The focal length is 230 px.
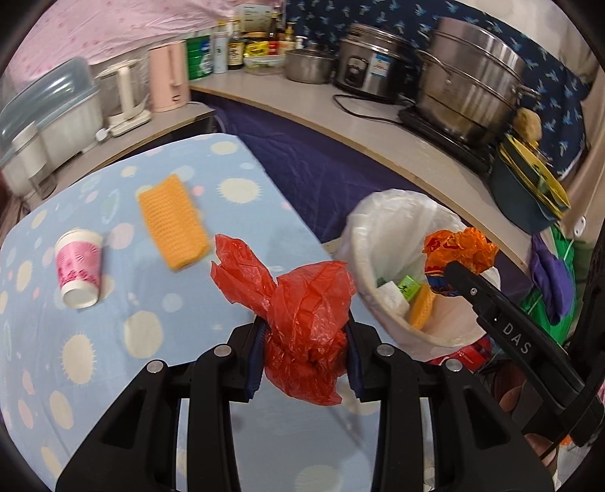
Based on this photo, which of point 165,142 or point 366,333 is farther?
point 165,142

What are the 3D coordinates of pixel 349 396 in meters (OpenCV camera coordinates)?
(0.046, 0.151, 0.195)

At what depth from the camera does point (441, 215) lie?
1.147 feet

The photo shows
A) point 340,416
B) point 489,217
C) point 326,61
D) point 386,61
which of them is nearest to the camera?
point 340,416

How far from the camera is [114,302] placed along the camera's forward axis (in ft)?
0.659

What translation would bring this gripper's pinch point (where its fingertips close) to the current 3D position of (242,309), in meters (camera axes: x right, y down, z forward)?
(-0.064, 0.032, 0.103)

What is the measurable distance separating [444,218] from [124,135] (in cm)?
82.1

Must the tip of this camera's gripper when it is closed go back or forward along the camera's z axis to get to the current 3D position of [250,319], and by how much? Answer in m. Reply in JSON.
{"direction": "forward", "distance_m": 0.098}

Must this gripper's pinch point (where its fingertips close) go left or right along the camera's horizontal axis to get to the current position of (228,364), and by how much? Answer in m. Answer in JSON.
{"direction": "left", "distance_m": 0.025}

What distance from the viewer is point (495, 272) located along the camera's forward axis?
27.2 centimetres

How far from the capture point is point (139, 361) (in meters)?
0.173

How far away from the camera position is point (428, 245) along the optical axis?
185mm

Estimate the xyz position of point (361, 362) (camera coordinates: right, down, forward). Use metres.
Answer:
(0.020, 0.040, 0.071)

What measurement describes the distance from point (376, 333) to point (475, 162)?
1.866 feet

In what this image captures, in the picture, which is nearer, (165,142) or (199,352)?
(199,352)

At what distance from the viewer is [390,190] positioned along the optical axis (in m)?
0.339

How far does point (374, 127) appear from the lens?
0.479 metres

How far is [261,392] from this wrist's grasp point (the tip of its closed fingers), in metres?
0.123

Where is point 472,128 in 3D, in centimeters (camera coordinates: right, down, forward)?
(42.1, -29.2, 41.2)

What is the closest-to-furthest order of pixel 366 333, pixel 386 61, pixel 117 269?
pixel 366 333 < pixel 117 269 < pixel 386 61

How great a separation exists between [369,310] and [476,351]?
677 mm

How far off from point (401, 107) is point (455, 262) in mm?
756

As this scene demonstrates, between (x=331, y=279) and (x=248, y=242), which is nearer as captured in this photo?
(x=331, y=279)

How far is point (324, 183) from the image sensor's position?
2.086 feet

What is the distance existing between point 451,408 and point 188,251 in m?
0.270

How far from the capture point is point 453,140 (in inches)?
17.58

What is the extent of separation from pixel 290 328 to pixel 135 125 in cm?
74.9
